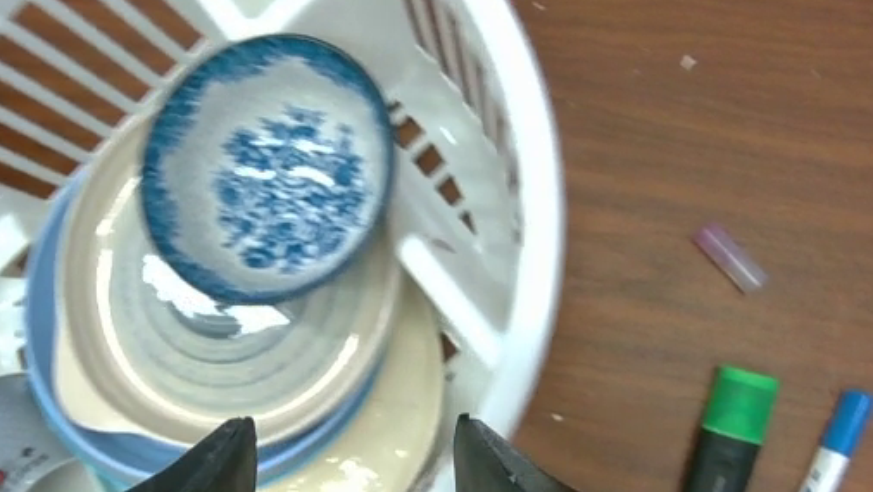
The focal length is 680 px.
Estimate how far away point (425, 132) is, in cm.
38.4
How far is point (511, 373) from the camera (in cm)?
21.4
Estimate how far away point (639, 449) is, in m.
0.35
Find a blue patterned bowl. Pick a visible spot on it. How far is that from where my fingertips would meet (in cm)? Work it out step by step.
Where the fingertips would meet: pixel (352, 428), depth ~ 14.9 cm
Blue patterned bowl: pixel (270, 151), depth ~ 33.5 cm
Ahead = object depth - fingertip depth = 33.5 - 14.9 = 18.6 cm
Right of the fingertips ~ -4.2 cm
Down from the fingertips ~ -11.5 cm
Straight-line distance = sqrt(ahead**2 + right**2 + down**2) = sqrt(18.6**2 + (-4.2)**2 + (-11.5)**2) = 22.3 cm
